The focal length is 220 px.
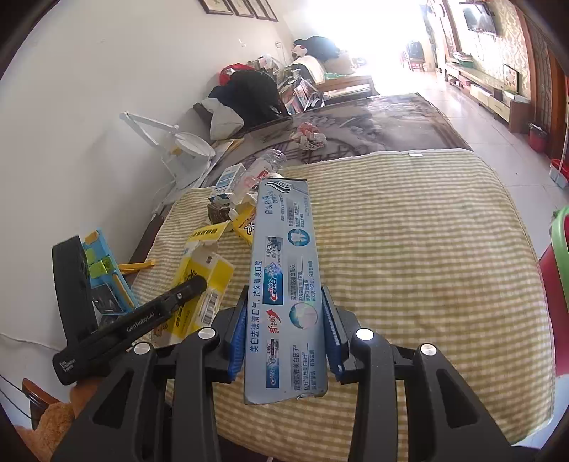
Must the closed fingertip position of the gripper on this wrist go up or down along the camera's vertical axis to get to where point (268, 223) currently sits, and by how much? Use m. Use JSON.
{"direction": "up", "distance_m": 0.046}

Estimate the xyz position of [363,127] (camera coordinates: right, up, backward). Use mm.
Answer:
(194, 278, -468)

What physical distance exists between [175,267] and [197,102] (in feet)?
2.64

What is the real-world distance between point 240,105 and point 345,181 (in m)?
0.73

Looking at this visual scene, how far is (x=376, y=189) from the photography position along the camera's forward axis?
321mm

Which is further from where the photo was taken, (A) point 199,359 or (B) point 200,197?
(B) point 200,197

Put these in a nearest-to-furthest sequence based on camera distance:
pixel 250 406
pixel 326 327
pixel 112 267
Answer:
pixel 326 327 → pixel 250 406 → pixel 112 267

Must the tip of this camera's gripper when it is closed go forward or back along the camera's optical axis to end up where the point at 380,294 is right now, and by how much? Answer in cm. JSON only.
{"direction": "forward", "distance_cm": 9.1}

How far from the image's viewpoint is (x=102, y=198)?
1.555ft

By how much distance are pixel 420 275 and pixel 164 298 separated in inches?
10.11

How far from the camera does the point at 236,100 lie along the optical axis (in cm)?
80.7

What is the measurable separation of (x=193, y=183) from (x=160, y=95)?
1.468ft

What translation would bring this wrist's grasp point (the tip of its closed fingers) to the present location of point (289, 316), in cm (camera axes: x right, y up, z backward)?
(0.1, 0.0, 2.9)

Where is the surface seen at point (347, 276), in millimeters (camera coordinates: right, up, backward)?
(75, -44, -253)

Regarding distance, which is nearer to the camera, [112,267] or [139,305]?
[112,267]

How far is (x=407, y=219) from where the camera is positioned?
0.864ft

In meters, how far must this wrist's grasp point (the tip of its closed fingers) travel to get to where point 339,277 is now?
0.14

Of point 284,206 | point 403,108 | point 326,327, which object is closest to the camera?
point 326,327

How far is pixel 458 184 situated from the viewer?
255 millimetres

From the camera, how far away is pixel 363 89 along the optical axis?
1576 millimetres

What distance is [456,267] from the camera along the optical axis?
194 mm

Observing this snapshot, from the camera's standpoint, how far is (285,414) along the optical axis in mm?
175

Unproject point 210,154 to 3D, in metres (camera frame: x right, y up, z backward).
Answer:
(-0.258, 0.296, -0.690)

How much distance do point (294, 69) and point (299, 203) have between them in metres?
2.04

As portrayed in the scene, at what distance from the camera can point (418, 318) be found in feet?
0.61

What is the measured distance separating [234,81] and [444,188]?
3.146 ft
